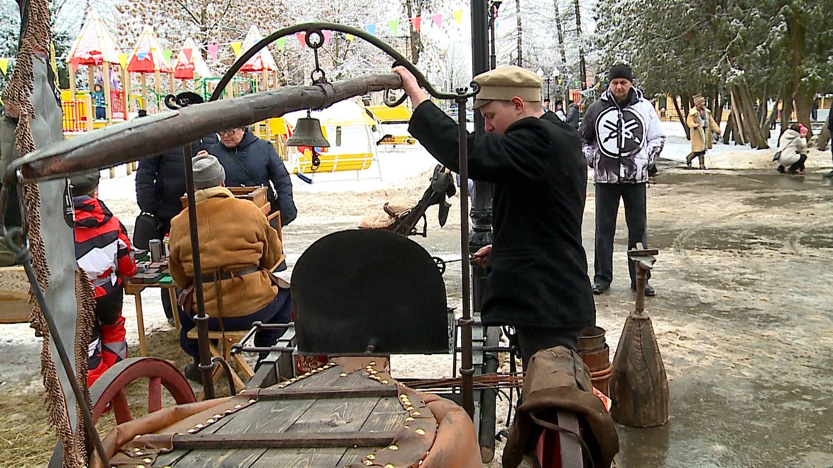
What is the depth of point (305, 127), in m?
4.750
